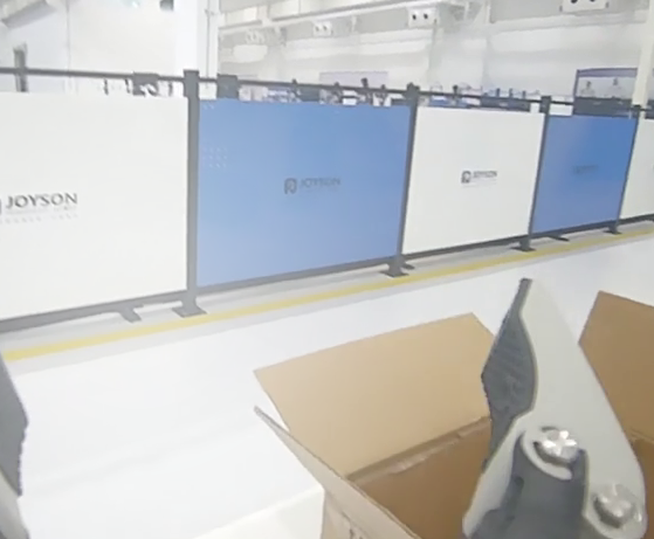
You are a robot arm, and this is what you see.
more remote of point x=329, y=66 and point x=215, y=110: point x=329, y=66
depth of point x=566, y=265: 4.06 meters
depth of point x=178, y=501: 1.49 meters
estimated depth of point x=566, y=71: 7.19 meters
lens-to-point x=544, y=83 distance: 7.33 meters
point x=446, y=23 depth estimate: 7.71 meters
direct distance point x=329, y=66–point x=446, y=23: 1.62 meters
